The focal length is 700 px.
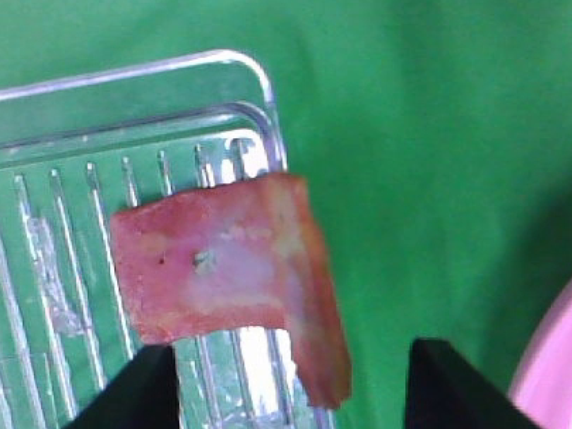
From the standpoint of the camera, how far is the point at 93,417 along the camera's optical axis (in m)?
0.092

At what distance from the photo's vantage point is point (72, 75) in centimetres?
19.9

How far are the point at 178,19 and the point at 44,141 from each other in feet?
0.174

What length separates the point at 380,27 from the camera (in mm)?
190

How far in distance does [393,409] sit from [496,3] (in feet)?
0.392

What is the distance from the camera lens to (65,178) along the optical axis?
8.05 inches

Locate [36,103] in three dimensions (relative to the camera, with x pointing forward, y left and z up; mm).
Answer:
(201, 72, 32)

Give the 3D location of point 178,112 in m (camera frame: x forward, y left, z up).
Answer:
(0.198, 0.031, 0.029)

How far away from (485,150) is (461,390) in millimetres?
106

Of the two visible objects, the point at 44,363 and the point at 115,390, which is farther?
the point at 44,363

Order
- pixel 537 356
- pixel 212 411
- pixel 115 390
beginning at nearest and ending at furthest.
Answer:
pixel 115 390
pixel 537 356
pixel 212 411

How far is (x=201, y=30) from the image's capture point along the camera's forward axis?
0.637 feet

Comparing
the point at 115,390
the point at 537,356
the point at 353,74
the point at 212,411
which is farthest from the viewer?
the point at 212,411

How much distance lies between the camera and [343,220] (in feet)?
0.656

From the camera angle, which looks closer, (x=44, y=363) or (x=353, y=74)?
(x=353, y=74)

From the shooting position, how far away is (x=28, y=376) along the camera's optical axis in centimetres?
21.7

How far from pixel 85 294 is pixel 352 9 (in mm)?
114

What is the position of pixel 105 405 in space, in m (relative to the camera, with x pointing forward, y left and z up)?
(0.095, 0.024, -0.026)

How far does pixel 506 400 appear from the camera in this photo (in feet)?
0.312

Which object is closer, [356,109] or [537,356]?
[537,356]

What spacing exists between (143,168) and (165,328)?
4.7 centimetres

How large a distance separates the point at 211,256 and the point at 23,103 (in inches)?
2.74

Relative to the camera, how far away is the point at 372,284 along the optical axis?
0.203m
